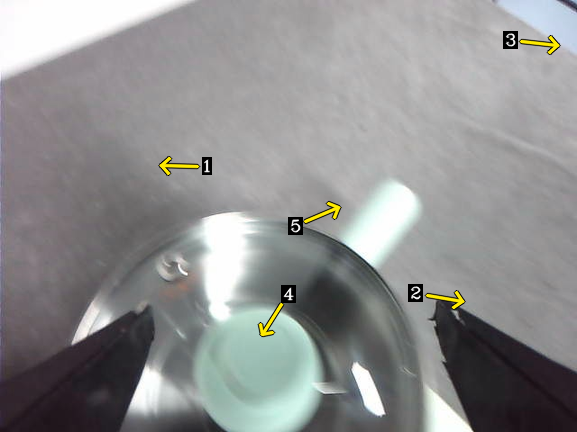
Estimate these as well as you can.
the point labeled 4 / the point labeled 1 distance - 286 mm
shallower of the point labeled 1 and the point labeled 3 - the point labeled 1
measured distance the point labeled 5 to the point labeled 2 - 143 mm
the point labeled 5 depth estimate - 407 mm
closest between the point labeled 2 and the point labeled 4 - the point labeled 4
